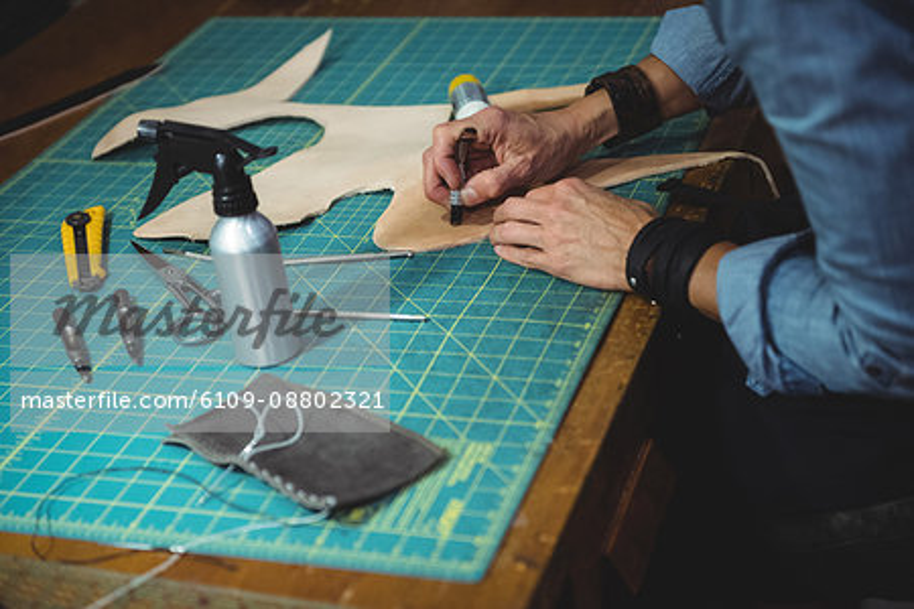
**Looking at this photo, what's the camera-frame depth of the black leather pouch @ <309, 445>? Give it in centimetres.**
103.0 centimetres

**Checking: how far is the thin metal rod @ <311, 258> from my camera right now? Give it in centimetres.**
125.2 centimetres

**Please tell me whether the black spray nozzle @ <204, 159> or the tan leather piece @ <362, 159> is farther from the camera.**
the tan leather piece

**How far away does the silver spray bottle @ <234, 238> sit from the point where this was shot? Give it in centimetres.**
106.4 centimetres

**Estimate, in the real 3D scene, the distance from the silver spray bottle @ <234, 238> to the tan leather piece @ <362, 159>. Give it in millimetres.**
362 millimetres

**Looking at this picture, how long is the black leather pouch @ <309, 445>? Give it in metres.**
0.177 metres

